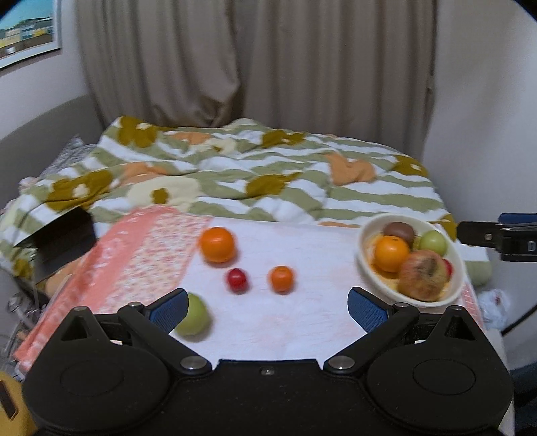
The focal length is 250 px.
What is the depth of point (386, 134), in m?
1.338
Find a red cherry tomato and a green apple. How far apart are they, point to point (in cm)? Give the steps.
Red cherry tomato: at (237, 282), depth ~ 32.7 cm
Green apple: at (433, 241), depth ~ 33.8 cm
Gap across the image ~ 30.8 cm
Depth gap = 33.8 - 32.7 = 1.1 cm
Total distance = sqrt(gap across the image**2 + depth gap**2) = sqrt(30.8**2 + 1.1**2) = 30.8 cm
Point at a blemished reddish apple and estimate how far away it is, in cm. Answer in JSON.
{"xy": [424, 271], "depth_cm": 27.0}
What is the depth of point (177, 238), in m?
0.417
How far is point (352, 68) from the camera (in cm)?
109.5
